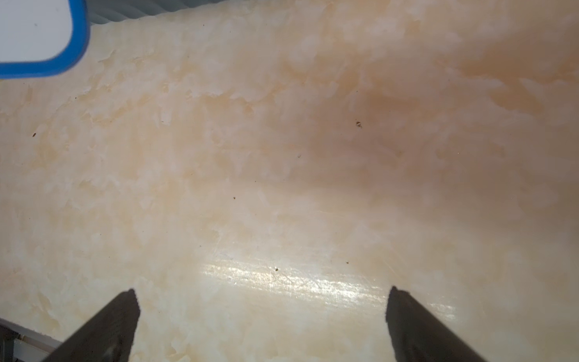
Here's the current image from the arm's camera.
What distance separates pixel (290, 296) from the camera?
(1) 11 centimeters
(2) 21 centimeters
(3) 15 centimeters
2
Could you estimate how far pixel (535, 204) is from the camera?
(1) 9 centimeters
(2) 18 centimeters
2
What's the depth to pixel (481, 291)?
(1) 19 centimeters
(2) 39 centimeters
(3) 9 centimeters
1
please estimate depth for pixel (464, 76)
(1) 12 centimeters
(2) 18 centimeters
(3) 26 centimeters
2
